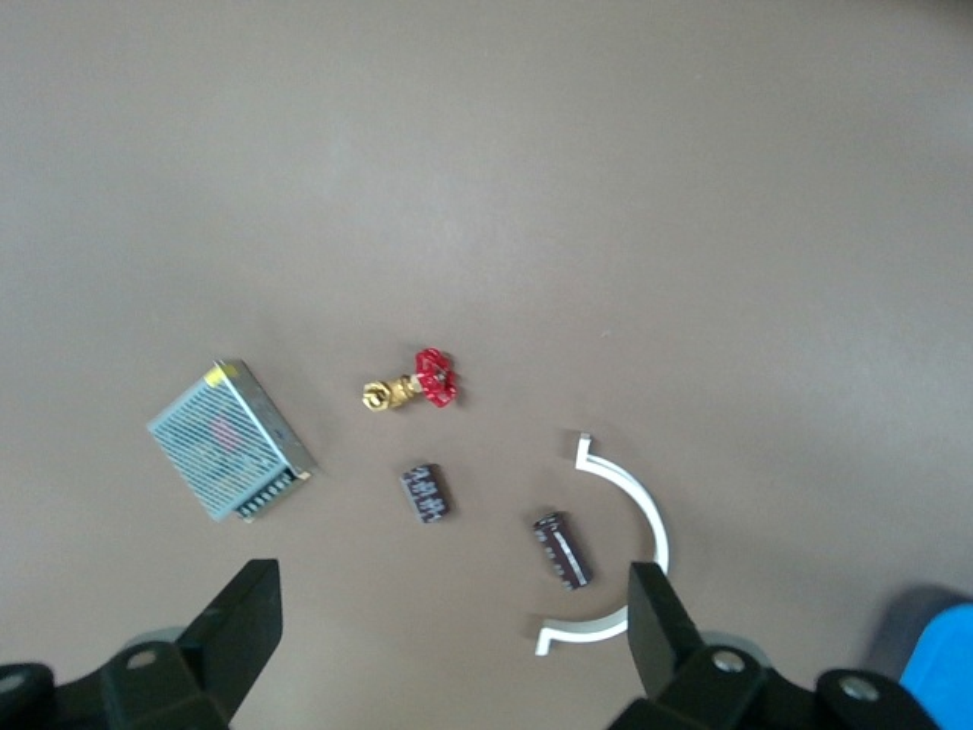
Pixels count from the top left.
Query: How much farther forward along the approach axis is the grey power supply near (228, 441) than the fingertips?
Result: about 37.2 centimetres
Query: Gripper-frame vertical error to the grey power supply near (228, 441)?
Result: down by 3.5 centimetres
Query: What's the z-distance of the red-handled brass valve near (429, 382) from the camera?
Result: about 48.7 centimetres
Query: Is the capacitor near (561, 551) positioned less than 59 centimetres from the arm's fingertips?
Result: yes
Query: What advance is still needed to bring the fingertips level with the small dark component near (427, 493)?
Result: about 34.8 centimetres
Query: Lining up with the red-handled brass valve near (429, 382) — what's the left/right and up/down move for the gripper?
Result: left by 4.1 centimetres, up by 2.5 centimetres
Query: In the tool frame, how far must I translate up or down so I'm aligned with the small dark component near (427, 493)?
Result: down by 7.6 centimetres
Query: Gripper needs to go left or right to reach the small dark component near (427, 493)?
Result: left
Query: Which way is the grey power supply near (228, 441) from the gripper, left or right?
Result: left
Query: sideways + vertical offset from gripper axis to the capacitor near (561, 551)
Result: right by 6.9 centimetres, down by 12.0 centimetres
